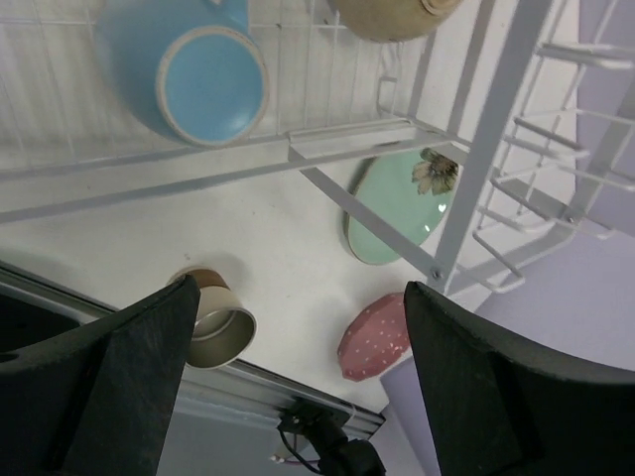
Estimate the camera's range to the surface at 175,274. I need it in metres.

I'd estimate 0.406 metres.

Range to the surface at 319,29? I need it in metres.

That's 0.358 metres.

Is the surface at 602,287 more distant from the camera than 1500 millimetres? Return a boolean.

False

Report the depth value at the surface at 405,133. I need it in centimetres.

Around 40.2 centimetres.

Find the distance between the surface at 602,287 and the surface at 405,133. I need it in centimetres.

My estimate is 75.6 centimetres.

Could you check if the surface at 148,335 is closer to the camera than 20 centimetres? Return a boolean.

True

